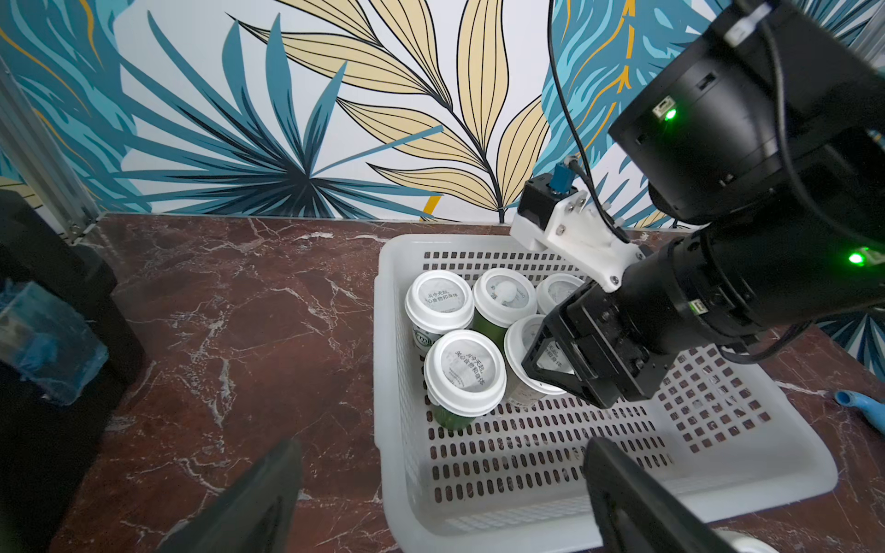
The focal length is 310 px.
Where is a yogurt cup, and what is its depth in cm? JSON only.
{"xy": [465, 371], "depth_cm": 27.0}
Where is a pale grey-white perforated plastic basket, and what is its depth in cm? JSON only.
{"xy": [484, 488], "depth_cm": 27.6}
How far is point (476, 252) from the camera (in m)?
0.36
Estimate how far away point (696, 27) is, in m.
0.46
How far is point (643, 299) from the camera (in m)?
0.18
